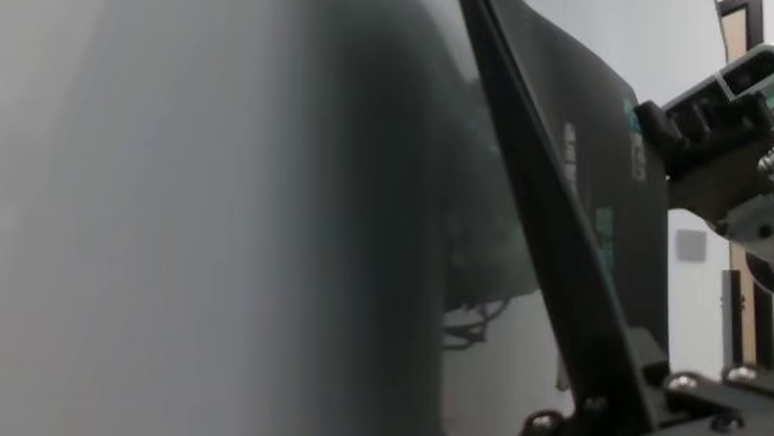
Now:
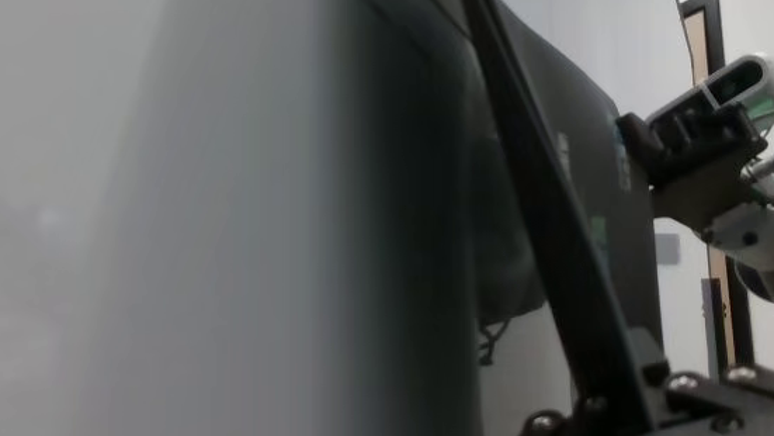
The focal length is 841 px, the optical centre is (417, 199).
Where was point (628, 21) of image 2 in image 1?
out of view
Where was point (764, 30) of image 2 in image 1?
out of view
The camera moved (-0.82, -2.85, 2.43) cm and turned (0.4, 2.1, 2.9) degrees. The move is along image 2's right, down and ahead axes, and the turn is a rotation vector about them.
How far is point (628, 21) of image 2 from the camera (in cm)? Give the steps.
Match in image 1: out of view, so can't triangulate
Estimated depth: about 73.6 cm
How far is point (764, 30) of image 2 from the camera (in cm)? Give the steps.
Match in image 1: out of view, so can't triangulate
Estimated depth: about 232.0 cm
